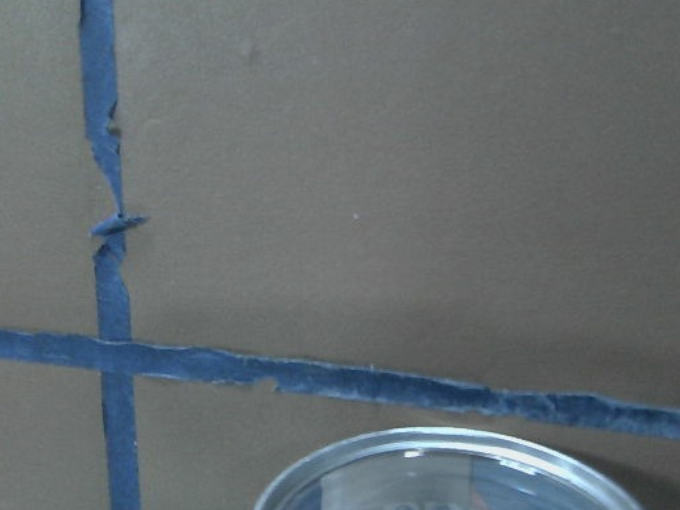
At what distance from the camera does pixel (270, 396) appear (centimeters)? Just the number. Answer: 16.1
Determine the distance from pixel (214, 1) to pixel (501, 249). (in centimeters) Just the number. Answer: 8.9
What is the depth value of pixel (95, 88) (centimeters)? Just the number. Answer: 15.9
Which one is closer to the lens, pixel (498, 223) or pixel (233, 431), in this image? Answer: pixel (498, 223)
